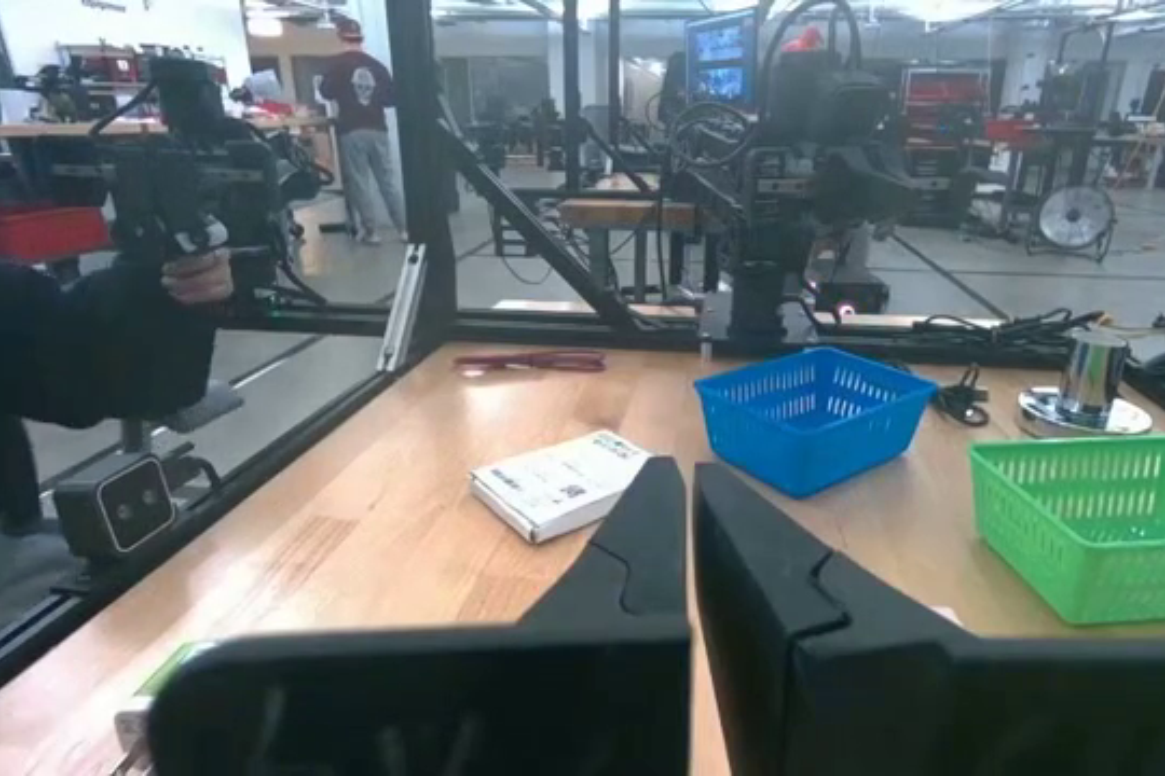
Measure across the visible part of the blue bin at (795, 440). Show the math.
Real size ~ 17.0 cm
Opposite edges: (712, 449), (934, 387)
Size in the image = sqrt((934 - 712)**2 + (449 - 387)**2) = 230 px
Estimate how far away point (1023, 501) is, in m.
0.366
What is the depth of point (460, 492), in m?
0.476
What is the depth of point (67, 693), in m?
0.306
